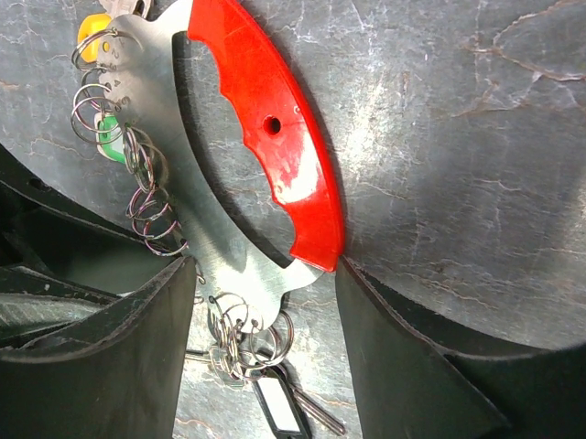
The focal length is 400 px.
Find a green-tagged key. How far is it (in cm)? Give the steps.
Position in the image: (111, 148)
Edges: (107, 114), (111, 159)
Span in pixels = sqrt((111 - 107)^2 + (159 - 114)^2) = 45 px
Real span: about 2.2 cm
Distance = focal length * real span / span in pixels = 400 * 2.2 / 45 = 19.6 cm
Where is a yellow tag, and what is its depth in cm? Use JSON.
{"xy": [95, 23], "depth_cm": 18.5}
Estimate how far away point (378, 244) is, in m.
0.143
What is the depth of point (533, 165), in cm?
11.1
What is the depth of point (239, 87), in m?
0.150
